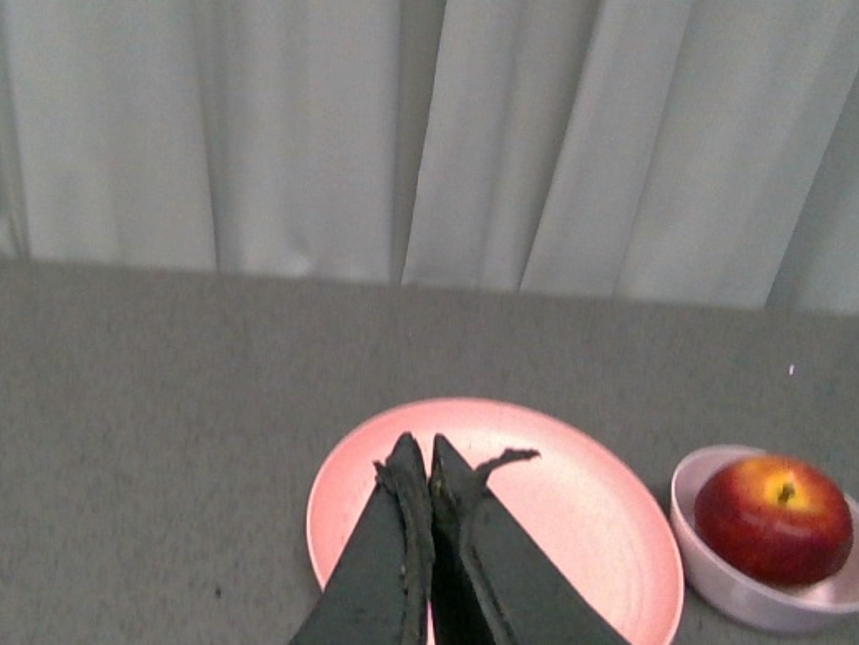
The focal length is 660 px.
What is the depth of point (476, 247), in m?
0.689
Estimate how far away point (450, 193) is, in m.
0.648
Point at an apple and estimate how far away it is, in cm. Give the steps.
Pixel: (771, 514)
Edges: (773, 455), (773, 584)
Apparent span = 584 − 455 = 129 px
Real span ≈ 7.5 cm
Depth = focal length × real span / apparent span = 660 × 7.5 / 129 = 38.4 cm
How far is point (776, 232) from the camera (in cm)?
66.4
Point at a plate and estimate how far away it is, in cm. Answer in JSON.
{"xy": [576, 498], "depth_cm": 45.9}
